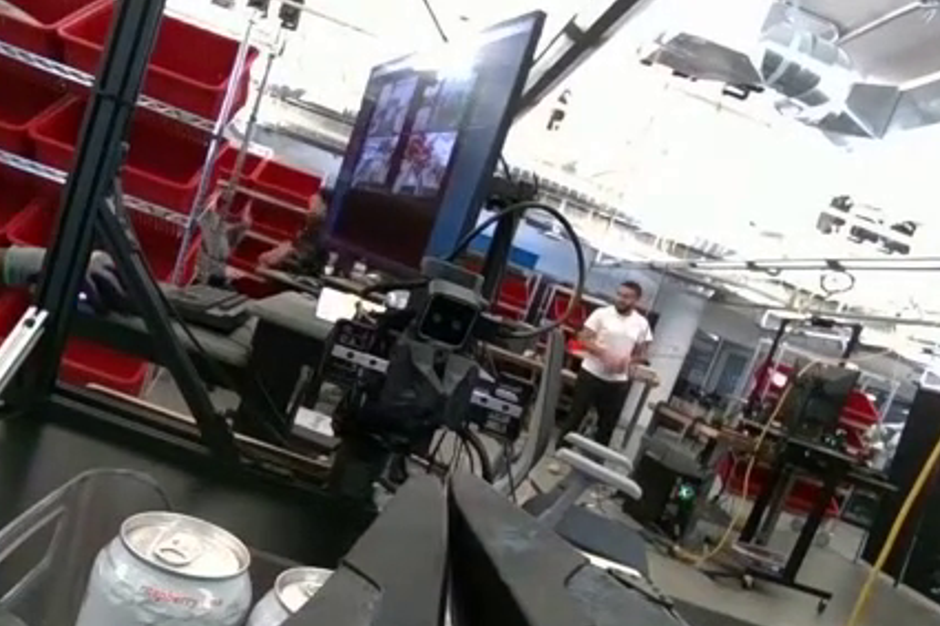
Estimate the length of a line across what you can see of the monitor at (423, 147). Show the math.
Real size ≈ 42.4 cm
Opposite edges: (384, 268), (459, 41)
Apparent size = √((459 - 384)² + (268 - 41)²) = 239 px
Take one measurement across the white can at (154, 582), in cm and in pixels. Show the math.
Real size ≈ 6.2 cm
Opposite edges: (89, 582), (248, 582)
Apparent size = 248 - 89 = 159 px
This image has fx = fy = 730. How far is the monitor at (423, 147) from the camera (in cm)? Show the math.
Depth = focal length · real size / apparent size = 730 · 42.4 / 239 = 129.5 cm
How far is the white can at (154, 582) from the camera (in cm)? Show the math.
Depth = focal length · real size / apparent size = 730 · 6.2 / 159 = 28.5 cm
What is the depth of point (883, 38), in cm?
400.9
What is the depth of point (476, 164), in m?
1.088
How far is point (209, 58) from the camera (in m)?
2.845
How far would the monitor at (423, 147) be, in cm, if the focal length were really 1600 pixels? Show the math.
Depth = focal length · real size / apparent size = 1600 · 42.4 / 239 = 283.8 cm
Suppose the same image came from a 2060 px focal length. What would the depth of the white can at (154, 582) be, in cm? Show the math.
Depth = focal length · real size / apparent size = 2060 · 6.2 / 159 = 80.3 cm
